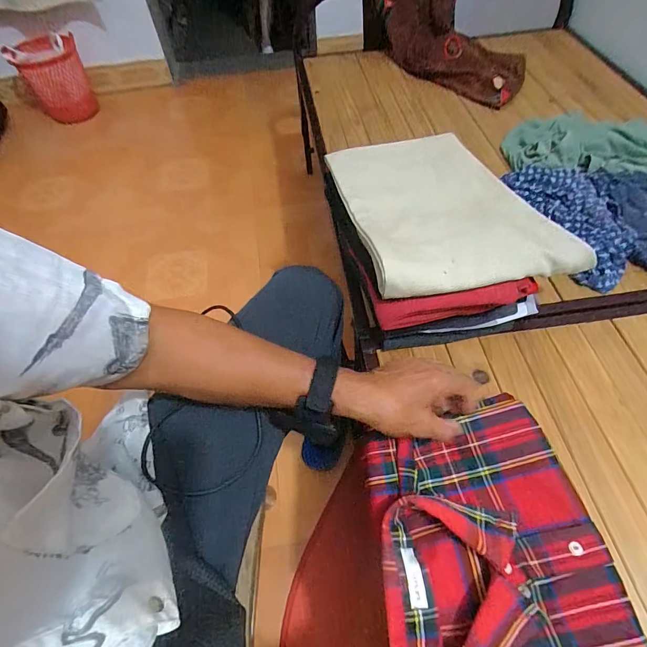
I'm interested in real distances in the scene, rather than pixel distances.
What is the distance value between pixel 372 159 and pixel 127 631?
623 mm

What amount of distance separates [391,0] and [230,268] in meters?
0.858

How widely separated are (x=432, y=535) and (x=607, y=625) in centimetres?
15.7

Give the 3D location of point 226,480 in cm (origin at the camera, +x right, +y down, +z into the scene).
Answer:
(-10.6, 17.1, 40.8)

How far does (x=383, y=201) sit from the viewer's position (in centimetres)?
54.5

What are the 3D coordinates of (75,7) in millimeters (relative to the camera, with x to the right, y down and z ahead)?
(-843, -1074, 1272)

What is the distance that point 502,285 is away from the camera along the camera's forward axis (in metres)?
0.458

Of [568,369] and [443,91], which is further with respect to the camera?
[443,91]

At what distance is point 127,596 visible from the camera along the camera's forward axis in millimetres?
245

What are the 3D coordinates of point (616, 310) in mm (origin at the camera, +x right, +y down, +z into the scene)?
(440, -20, 561)

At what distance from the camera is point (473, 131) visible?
0.962 metres

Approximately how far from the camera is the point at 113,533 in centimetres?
28.7

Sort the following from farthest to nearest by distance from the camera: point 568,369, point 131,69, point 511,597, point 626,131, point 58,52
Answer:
point 131,69, point 58,52, point 626,131, point 568,369, point 511,597

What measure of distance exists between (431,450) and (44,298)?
397mm

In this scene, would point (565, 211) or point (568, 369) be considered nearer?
point (568, 369)

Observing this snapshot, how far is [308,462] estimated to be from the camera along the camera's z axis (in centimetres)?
81.8

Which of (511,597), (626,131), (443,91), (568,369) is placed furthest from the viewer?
(443,91)

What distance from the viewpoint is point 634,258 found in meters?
0.593

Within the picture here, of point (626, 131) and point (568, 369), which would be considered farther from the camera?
point (626, 131)

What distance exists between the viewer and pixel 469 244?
0.481 meters

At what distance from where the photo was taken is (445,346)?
1.761 feet

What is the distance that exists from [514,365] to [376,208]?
0.954 ft

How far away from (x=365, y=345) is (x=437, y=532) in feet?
0.817
